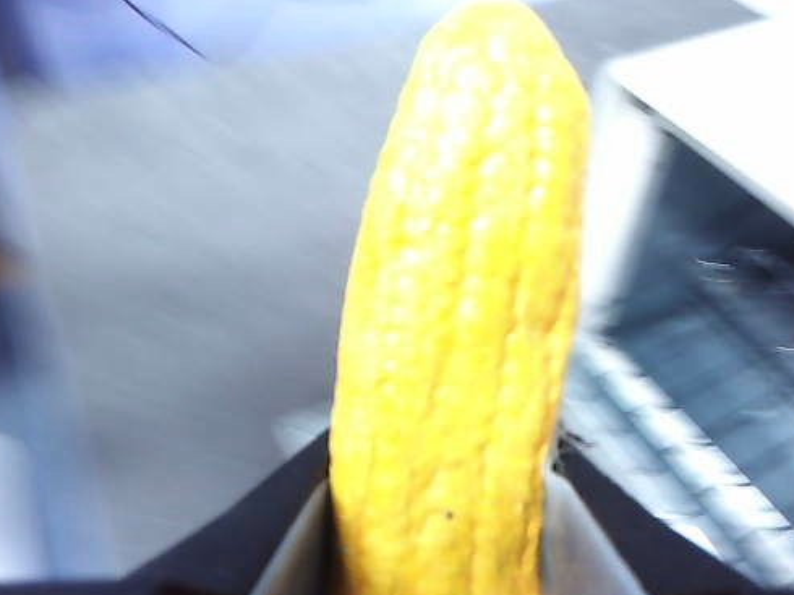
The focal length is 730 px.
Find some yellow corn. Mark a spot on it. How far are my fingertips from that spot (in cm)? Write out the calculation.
Where the fingertips would meet: pixel (438, 446), depth ≈ 13.4 cm
Yellow corn: pixel (461, 342), depth ≈ 9.9 cm
Forward = object depth − fingertip depth = 9.9 − 13.4 = -3.5 cm
Right of the fingertips ≈ 0.3 cm
Down from the fingertips ≈ -2.1 cm
Distance = √(forward² + right² + down²) = √((-3.5)² + 0.3² + (-2.1)²) = 4.1 cm
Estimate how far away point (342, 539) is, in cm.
10.5
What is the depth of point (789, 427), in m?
0.392
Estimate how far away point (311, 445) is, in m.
0.120
